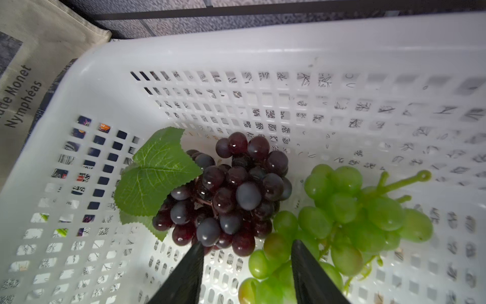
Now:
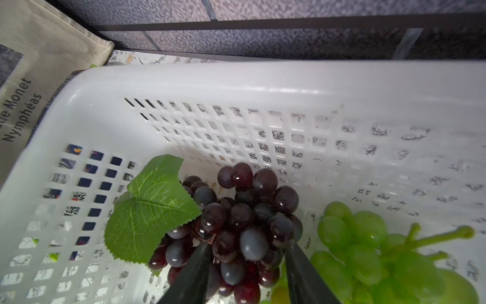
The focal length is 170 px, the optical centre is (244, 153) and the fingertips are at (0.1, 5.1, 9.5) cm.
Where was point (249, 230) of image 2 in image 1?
[244, 184]
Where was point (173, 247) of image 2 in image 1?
[177, 207]
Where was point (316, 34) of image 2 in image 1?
[305, 18]
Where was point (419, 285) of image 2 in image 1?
[385, 219]
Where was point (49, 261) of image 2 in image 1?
[59, 236]
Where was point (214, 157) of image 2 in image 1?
[212, 130]
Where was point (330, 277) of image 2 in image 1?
[314, 220]
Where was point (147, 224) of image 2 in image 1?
[153, 186]
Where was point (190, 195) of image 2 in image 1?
[191, 159]
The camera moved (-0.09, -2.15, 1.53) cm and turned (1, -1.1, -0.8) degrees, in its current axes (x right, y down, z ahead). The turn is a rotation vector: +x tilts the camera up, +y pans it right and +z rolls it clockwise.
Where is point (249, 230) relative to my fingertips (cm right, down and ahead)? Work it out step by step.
In image 1: (244, 184)
Lens distortion: small
Corrected for the turn = (244, 184) rotated by (-1, 1.1, 0.8) degrees = (247, 187)
Disparity in y = 187 − 230 = -43 px
Pixels from centre = 187 − 153 = 34 px
Depth = (focal length × move down − pixels from centre × move ahead) ÷ disparity = (170 × (-2.15) − 34 × 1.53) ÷ (-43) = (-365.5 − 52.02) ÷ (-43) = -417.52 ÷ (-43) = 9.7 cm
Right of the camera ≈ 0.2 cm
Down from the camera ≈ 4.1 cm
From the fingertips = (right, down, depth) − fingertips = (0.2, 4.1, 9.7) − (0.1, 5.1, 9.5) = (0.1, -1.0, 0.2) cm
Would the fingertips close on that exact spot? maybe
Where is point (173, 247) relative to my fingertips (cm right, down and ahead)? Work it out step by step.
In image 1: (177, 207)
Lens distortion: small
Corrected for the turn = (177, 207) rotated by (-1, 1.1, 0.8) degrees = (180, 209)
Disparity in y = 209 − 247 = -38 px
Pixels from centre = 209 − 153 = 56 px
Depth = (focal length × move down − pixels from centre × move ahead) ÷ disparity = (170 × (-2.15) − 56 × 1.53) ÷ (-38) = (-365.5 − 85.68) ÷ (-38) = -451.18 ÷ (-38) = 11.9 cm
Right of the camera ≈ -5.0 cm
Down from the camera ≈ 6.2 cm
From the fingertips = (right, down, depth) − fingertips = (-5.0, 6.2, 11.9) − (0.1, 5.1, 9.5) = (-5.1, 1.1, 2.4) cm
Would the fingertips close on that exact spot? no
